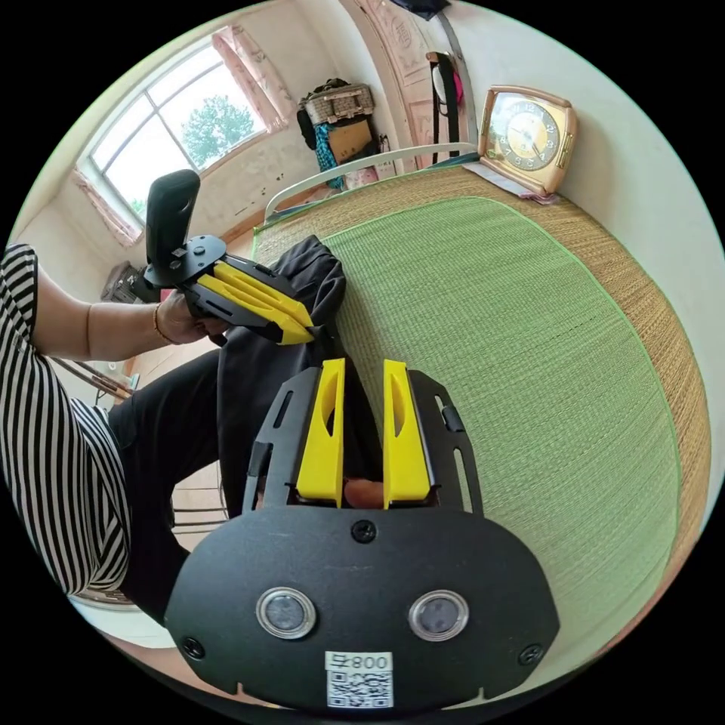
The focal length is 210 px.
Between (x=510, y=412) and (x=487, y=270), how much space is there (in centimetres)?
23.7

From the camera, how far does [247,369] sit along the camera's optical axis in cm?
31.2

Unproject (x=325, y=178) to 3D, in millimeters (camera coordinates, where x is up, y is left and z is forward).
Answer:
(622, 135, 528)

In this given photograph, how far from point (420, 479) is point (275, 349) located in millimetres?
312

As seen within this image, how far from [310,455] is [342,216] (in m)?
0.62

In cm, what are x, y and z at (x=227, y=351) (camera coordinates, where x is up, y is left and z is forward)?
(2.8, 24.1, 32.2)

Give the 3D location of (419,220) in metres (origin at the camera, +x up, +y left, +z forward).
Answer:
(0.336, -0.120, 0.408)

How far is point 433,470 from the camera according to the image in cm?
6.5

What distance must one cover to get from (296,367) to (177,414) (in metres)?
0.25

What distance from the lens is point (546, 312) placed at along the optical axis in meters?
0.25

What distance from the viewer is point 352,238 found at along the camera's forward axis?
434 millimetres

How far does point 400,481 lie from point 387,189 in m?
0.74

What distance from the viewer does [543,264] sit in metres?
0.28

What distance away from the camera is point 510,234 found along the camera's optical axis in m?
0.33

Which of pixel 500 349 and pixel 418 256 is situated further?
pixel 418 256

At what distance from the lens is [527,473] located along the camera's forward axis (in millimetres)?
182

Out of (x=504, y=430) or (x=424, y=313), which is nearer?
(x=504, y=430)

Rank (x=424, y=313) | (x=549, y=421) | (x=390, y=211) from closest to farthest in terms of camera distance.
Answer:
(x=549, y=421) → (x=424, y=313) → (x=390, y=211)

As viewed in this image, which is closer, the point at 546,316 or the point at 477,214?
the point at 546,316

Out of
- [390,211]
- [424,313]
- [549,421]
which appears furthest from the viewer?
[390,211]

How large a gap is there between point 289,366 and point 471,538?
1.002 ft

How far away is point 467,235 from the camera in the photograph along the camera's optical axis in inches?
13.88

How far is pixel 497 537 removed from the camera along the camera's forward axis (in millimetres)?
40
